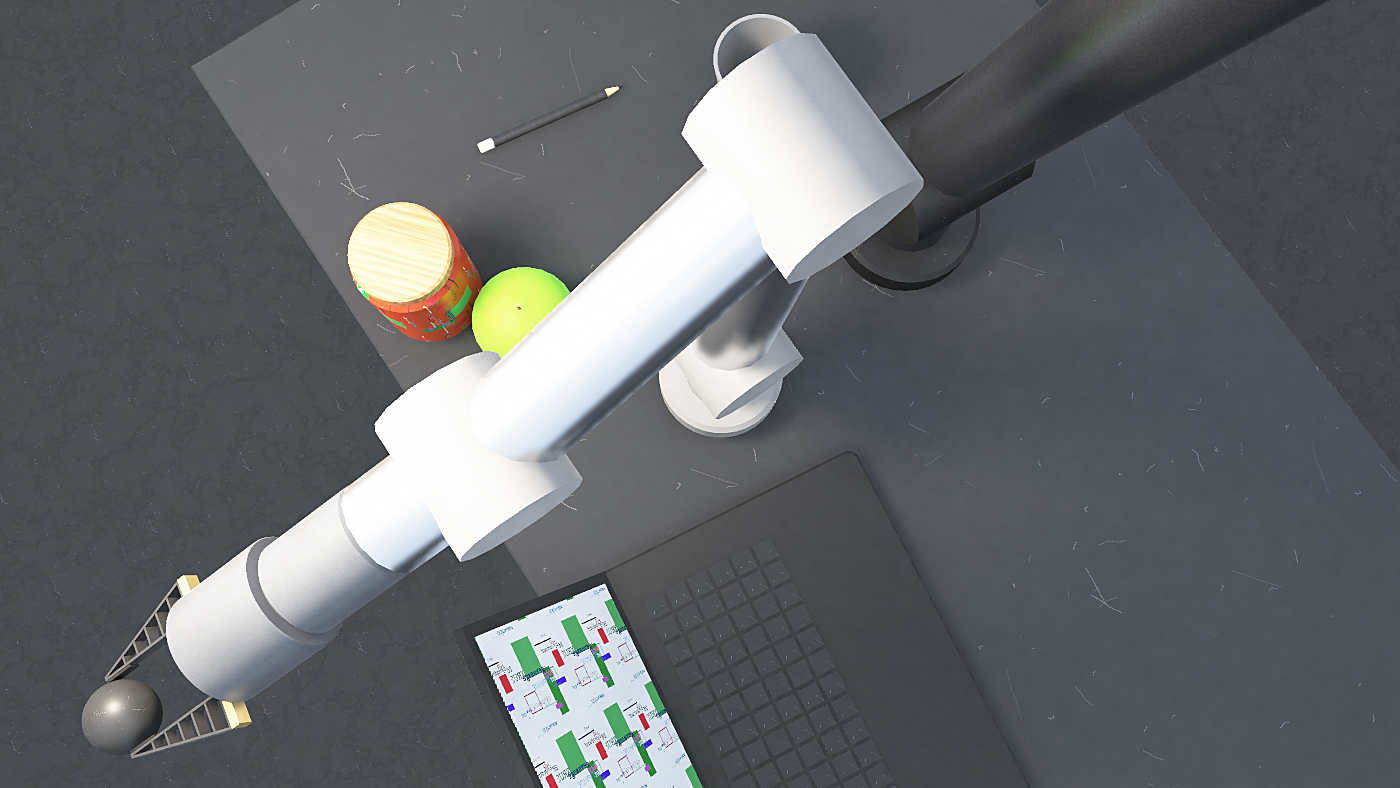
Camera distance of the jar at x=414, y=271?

897 millimetres

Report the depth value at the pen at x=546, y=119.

1045 millimetres

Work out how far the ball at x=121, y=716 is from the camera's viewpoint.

712 millimetres

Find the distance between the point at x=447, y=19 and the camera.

1067 millimetres

